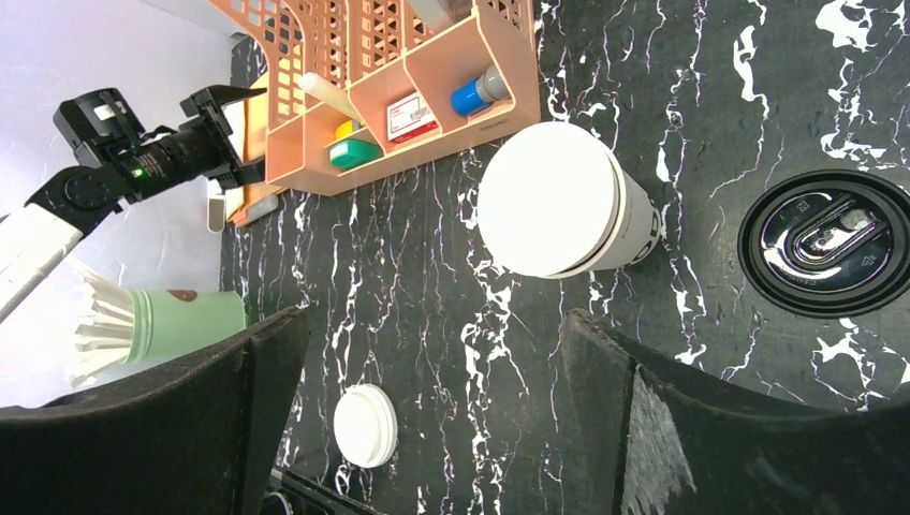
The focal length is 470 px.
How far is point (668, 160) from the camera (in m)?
0.34
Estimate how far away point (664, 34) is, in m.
0.35
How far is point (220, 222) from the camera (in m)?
0.82
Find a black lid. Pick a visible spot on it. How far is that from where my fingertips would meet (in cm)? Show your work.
Where the fingertips would meet: pixel (431, 317), depth ≈ 14.9 cm
Black lid: pixel (825, 225), depth ≈ 26.9 cm
Forward = object depth − fingertip depth = 26.9 − 14.9 = 12.0 cm
Right of the fingertips ≈ 22.4 cm
Down from the fingertips ≈ -3.9 cm
Total distance = √(forward² + right² + down²) = √(12.0² + 22.4² + (-3.9)²) = 25.7 cm
